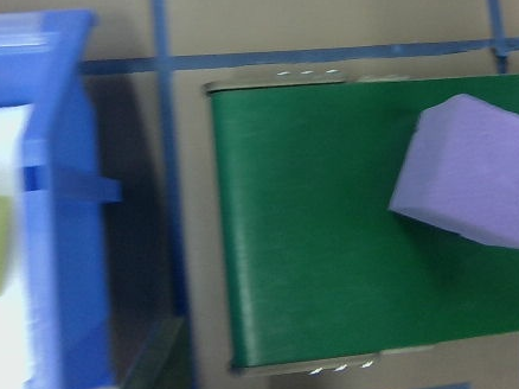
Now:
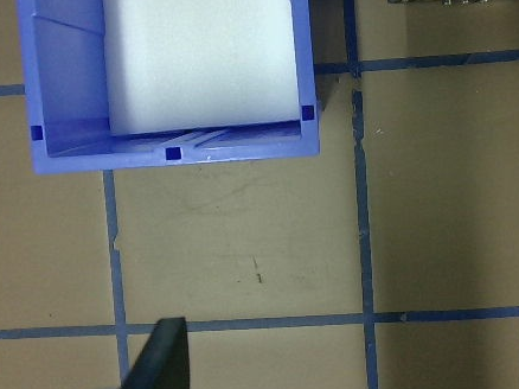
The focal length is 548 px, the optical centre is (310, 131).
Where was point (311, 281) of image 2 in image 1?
out of view
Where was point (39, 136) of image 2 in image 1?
out of view
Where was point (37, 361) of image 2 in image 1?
out of view
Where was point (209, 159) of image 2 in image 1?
out of view
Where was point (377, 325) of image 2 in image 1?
out of view
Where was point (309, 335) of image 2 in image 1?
out of view
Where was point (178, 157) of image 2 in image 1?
out of view
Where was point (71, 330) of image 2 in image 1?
out of view
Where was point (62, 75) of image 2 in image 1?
out of view
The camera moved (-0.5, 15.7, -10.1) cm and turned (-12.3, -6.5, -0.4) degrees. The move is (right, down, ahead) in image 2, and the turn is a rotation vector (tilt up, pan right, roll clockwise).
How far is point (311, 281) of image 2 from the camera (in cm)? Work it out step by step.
Match in image 1: out of view, so can't triangulate
Depth by eye ≈ 52.7 cm
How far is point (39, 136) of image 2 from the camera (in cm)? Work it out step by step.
Match in image 1: out of view, so can't triangulate
Depth by eye ≈ 39.1 cm
